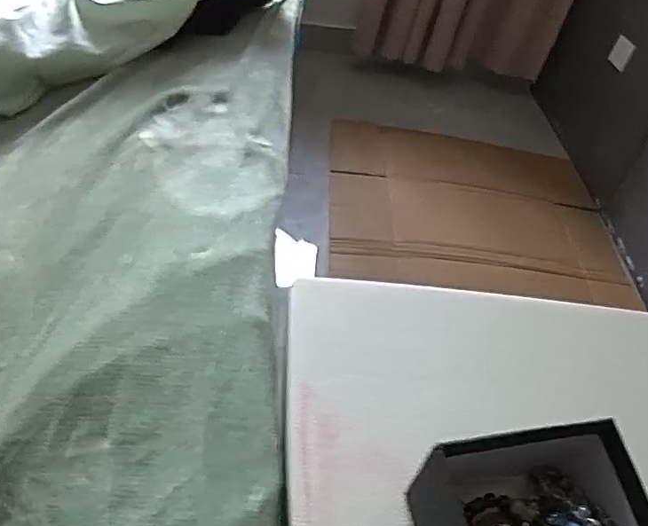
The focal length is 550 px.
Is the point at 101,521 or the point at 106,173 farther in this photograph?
the point at 106,173

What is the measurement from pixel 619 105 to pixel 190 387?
1.301 m

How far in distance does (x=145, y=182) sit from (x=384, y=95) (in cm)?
120.2

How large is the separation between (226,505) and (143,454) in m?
0.052

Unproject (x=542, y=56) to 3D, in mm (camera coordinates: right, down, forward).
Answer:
(633, -697, 1565)

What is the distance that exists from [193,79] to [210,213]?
0.230 metres

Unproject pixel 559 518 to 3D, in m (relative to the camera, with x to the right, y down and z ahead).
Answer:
(0.111, 0.119, 0.220)

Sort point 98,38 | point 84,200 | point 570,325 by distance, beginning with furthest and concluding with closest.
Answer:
1. point 98,38
2. point 84,200
3. point 570,325

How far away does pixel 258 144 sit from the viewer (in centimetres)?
49.0

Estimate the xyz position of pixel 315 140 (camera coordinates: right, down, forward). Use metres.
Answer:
(-0.029, -0.295, 1.294)

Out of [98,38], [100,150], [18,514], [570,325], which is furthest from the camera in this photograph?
[98,38]

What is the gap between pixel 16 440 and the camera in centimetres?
25.3

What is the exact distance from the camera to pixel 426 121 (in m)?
1.434

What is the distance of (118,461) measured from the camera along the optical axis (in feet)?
0.833

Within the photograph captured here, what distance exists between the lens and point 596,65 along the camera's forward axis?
1.320 m

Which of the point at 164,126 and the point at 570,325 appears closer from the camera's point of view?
the point at 570,325

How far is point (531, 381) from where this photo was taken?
31.6 cm

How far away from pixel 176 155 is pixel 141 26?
0.232 metres

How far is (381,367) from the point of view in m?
0.311

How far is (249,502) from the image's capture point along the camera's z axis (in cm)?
24.9

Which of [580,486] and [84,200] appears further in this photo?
[84,200]

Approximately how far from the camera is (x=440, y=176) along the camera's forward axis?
124.8 cm

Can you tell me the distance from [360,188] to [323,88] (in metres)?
0.476
